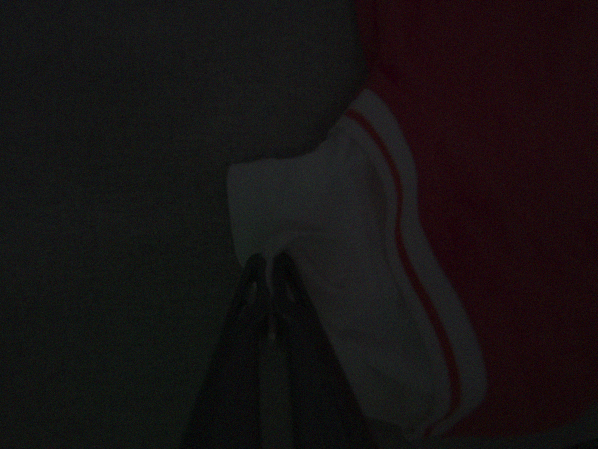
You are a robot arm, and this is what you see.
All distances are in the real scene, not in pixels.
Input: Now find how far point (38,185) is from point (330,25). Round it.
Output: I get 13cm.
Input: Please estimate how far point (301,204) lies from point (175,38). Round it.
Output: About 8cm, straight-line.
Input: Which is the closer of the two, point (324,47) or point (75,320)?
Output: Should be point (75,320).
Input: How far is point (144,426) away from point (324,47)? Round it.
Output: Estimated: 17cm.
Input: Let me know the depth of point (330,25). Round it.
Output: 13cm, roughly.
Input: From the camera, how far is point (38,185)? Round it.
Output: That's 10cm.
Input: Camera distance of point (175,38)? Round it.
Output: Estimated at 11cm.
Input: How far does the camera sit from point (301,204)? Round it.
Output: Approximately 12cm.
